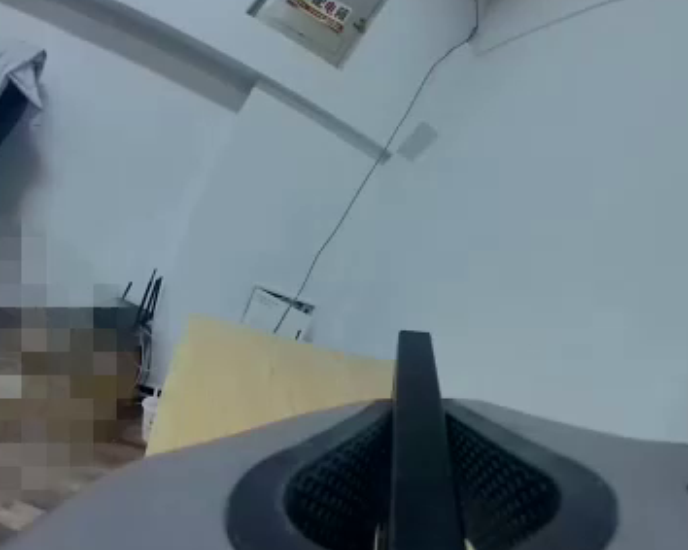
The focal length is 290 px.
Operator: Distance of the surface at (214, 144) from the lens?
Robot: 113.9 centimeters
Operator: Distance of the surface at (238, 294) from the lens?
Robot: 124.0 centimeters
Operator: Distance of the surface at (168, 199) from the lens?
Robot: 113.3 centimeters
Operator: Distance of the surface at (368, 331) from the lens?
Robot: 111.8 centimeters
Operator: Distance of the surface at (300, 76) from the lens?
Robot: 103.7 centimeters
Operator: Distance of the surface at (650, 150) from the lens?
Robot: 38.4 centimeters
